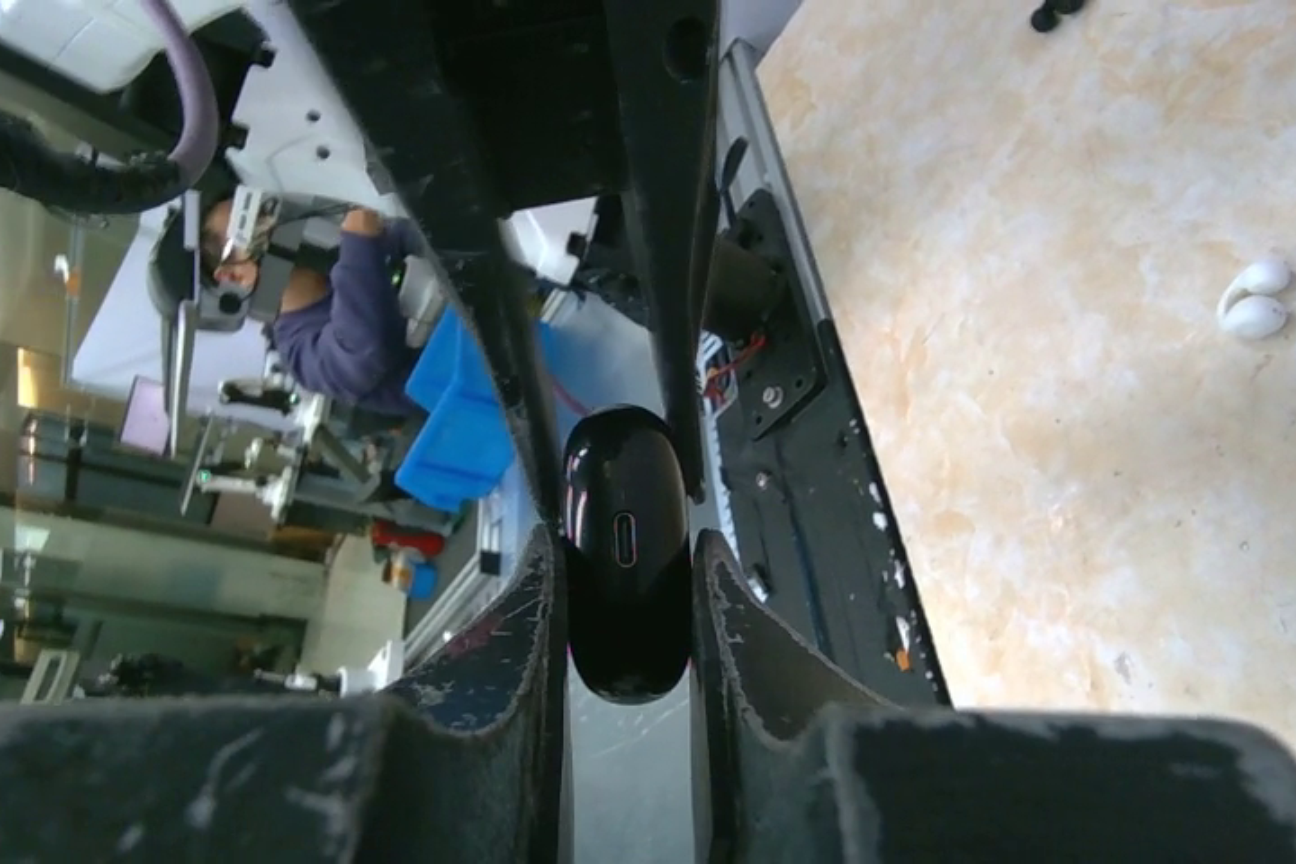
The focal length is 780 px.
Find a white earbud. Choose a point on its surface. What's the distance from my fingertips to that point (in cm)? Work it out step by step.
Where the fingertips would meet: pixel (643, 545), depth ≈ 14.9 cm
White earbud: pixel (1250, 314), depth ≈ 26.7 cm
Forward = object depth - fingertip depth = 26.7 - 14.9 = 11.8 cm
Right of the fingertips ≈ 20.7 cm
Down from the fingertips ≈ -6.3 cm
Total distance = sqrt(forward^2 + right^2 + down^2) = sqrt(11.8^2 + 20.7^2 + (-6.3)^2) = 24.6 cm
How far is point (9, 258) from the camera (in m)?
3.671
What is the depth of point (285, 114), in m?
0.410
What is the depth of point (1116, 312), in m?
0.324
